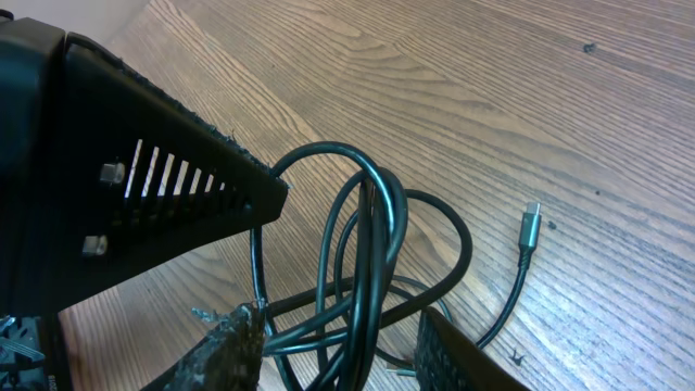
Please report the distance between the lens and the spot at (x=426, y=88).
Somewhere near 13.6 in.
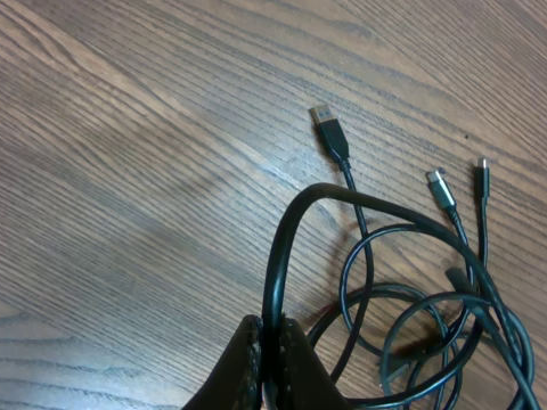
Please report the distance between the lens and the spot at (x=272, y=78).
Somewhere near 9.9 in.
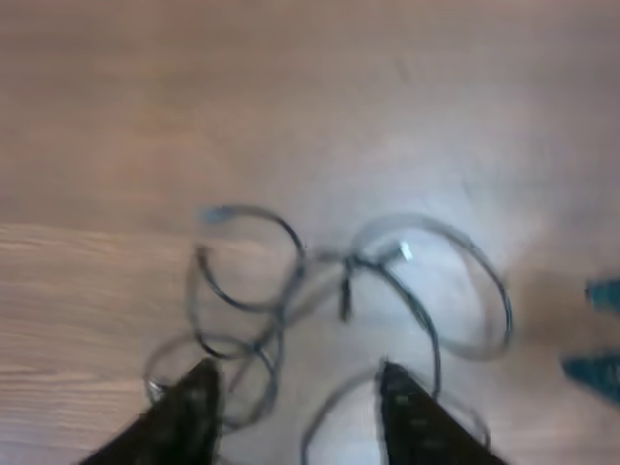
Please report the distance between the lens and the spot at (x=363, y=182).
Somewhere near 18.4 in.
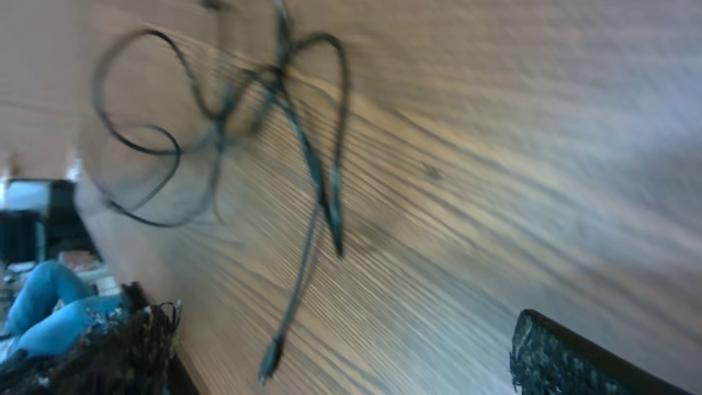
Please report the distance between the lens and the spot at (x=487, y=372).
Somewhere near 7.2 in.
